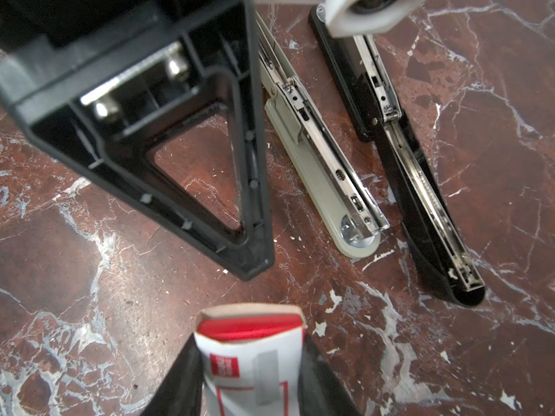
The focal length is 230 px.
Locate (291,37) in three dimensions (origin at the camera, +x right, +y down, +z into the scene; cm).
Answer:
(1.3, -16.6, 24.9)

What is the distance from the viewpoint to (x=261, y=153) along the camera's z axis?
74mm

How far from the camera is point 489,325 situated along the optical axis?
0.676 feet

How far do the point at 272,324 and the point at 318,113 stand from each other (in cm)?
16.5

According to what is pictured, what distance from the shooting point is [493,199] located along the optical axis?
23.4cm

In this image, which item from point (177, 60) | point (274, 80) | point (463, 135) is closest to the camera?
point (177, 60)

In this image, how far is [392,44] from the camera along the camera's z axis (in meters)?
0.262

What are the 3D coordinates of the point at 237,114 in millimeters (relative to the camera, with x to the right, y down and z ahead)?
(-12, -25, 67)

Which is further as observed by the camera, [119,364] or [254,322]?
[119,364]

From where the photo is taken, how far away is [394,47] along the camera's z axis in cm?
26.2

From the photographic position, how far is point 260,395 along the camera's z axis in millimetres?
85

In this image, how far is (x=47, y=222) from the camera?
0.170 meters

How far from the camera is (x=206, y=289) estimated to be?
178mm

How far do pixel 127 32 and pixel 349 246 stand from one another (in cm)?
18.4

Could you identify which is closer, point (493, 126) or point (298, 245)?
point (298, 245)

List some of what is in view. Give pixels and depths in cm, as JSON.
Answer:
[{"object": "black stapler", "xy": [428, 187], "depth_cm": 19.8}, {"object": "beige stapler", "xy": [323, 169], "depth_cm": 19.4}, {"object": "staple box", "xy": [247, 363], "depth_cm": 7.9}, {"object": "worktop", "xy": [67, 288], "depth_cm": 16.2}]

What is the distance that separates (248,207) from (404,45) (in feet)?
0.919

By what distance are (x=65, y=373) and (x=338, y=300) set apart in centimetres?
20.9
